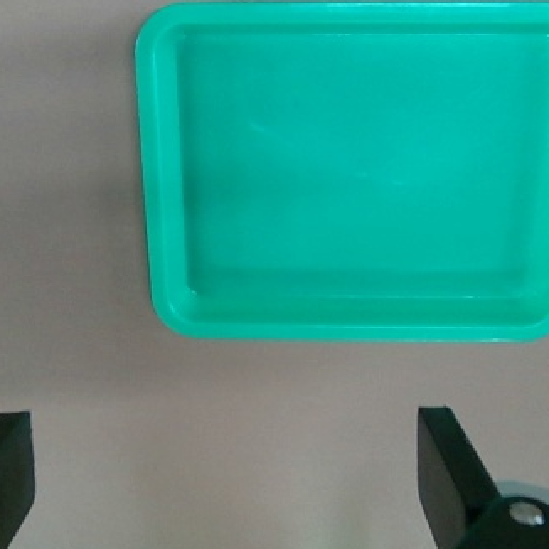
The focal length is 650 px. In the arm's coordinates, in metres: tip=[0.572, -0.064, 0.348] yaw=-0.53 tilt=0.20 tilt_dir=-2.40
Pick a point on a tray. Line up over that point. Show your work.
Tray: at (367, 170)
Going straight down, the gripper lands at: (275, 124)
Error right in the image ≈ 0.071 m
Error up in the image ≈ -0.037 m
Image right, in the arm's axes = (cos(yaw), sin(yaw)) = (cos(-0.53), sin(-0.53)) = (0.863, -0.506)
Image up, in the arm's axes = (-sin(yaw), cos(yaw)) = (0.506, 0.863)
Move = error right × image right + error up × image up = 0.071 × (0.863, -0.506) + (-0.037) × (0.506, 0.863) = (0.043, -0.068) m
Goal = tip + move = (0.572, -0.064) + (0.043, -0.068) = (0.615, -0.132) m
Length of the move = √(0.043² + (-0.068)²) = 0.080 m
Already lined up (within 0.02 m)? 0.080 ≥ 0.02, so no
